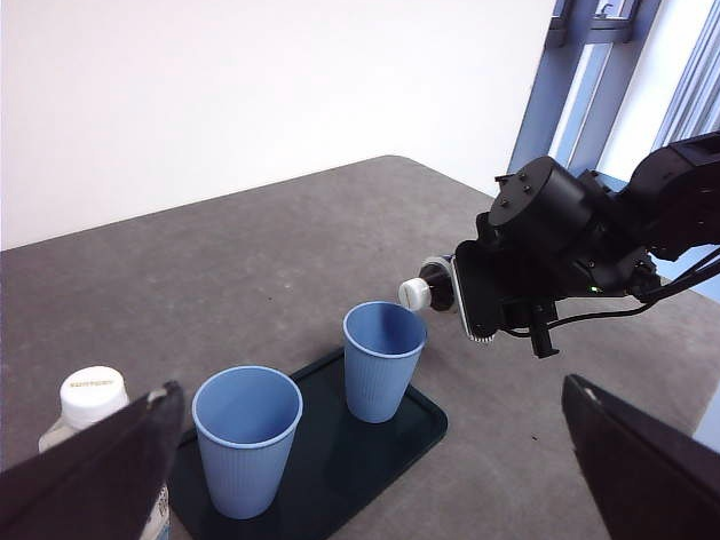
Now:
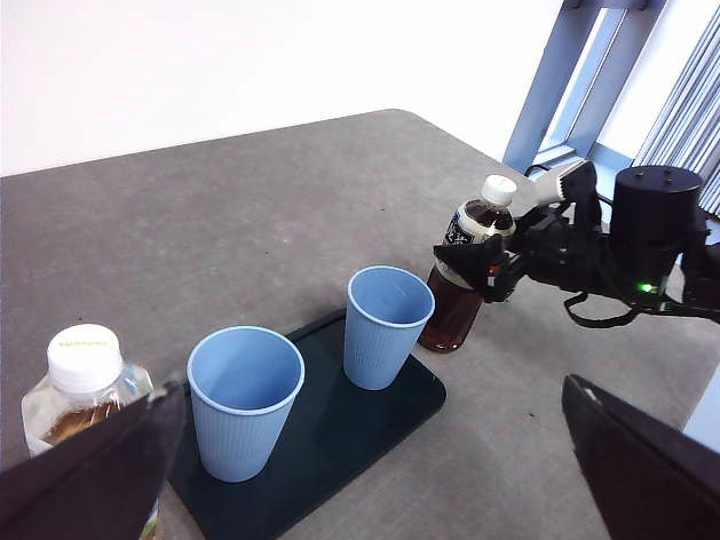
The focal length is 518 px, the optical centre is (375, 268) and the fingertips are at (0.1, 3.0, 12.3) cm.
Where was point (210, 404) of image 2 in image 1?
[215, 441]
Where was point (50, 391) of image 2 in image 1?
[64, 430]
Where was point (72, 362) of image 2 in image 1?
[82, 399]
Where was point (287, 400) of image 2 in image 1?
[288, 432]
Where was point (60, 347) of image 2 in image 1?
[71, 387]
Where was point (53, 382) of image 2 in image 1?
[66, 420]
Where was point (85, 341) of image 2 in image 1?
[93, 381]
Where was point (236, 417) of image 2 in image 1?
[240, 450]
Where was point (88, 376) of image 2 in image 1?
[97, 412]
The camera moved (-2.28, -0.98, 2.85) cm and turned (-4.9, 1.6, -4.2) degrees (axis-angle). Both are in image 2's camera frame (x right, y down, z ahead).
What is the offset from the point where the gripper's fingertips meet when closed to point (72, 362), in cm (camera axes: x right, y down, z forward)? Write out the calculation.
In image 1: (82, 399)
Lens distortion: small
Without the rotation = (82, 399) rotated by (4.9, -1.6, 4.2) degrees = (60, 332)
Shift in y = 332 - 362 = -30 px
Pixels from centre = 332 - 268 = 64 px
Depth = (focal length * move down - pixels from centre * move ahead) / shift = (518 * (-0.98) - 64 * 2.85) / (-30) = (-507.64 - 182.4) / (-30) = -690.04 / (-30) = 23.0 cm
Right of the camera ≈ -13.3 cm
Down from the camera ≈ 4.1 cm
Offset = (right, down, depth) - fingertips = (-13.3, 4.1, 23.0) - (0.1, 3.0, 12.3) = (-13.4, 1.1, 10.7) cm
Between the fingers? no
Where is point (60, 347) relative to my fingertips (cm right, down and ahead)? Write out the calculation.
In image 1: (71, 387)
Lens distortion: small
Without the rotation = (71, 387) rotated by (4.9, -1.6, 4.2) degrees = (49, 320)
Shift in y = 320 - 347 = -27 px
Pixels from centre = 320 - 268 = 52 px
Depth = (focal length * move down - pixels from centre * move ahead) / shift = (518 * (-0.98) - 52 * 2.85) / (-27) = (-507.64 - 148.2) / (-27) = -655.84 / (-27) = 24.3 cm
Right of the camera ≈ -14.6 cm
Down from the camera ≈ 3.7 cm
Offset = (right, down, depth) - fingertips = (-14.6, 3.7, 24.3) - (0.1, 3.0, 12.3) = (-14.7, 0.7, 12.0) cm
Between the fingers? no
